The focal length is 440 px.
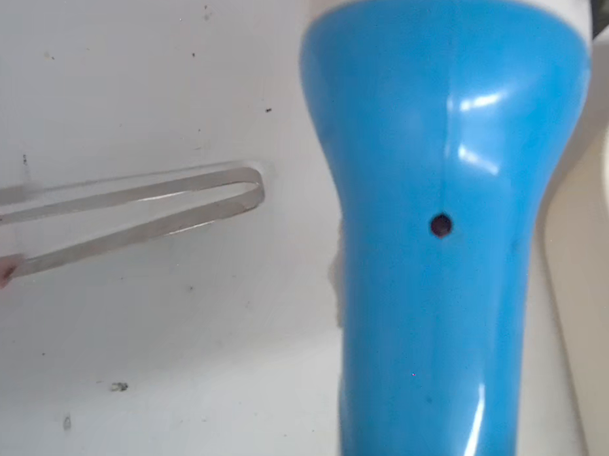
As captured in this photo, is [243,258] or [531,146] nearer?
[531,146]

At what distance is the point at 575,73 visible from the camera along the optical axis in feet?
0.187

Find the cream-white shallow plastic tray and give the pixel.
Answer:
(581, 268)

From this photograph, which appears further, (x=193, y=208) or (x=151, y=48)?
(x=151, y=48)

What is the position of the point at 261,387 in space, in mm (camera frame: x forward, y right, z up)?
(212, -18, -70)

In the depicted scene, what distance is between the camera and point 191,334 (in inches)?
8.82

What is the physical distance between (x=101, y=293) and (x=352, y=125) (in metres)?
0.204

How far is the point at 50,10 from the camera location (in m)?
0.288

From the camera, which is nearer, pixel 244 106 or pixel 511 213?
pixel 511 213

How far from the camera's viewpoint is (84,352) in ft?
0.747

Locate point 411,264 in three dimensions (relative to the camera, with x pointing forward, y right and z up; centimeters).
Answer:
(5.7, 1.4, -0.4)

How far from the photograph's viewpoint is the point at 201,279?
23.2 centimetres

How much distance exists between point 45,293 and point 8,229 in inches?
1.37

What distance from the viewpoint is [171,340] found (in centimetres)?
22.4

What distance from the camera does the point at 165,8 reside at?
28.3 centimetres

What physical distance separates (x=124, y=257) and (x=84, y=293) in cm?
2.2

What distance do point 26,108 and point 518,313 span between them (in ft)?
0.906

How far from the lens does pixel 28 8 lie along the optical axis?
0.948ft
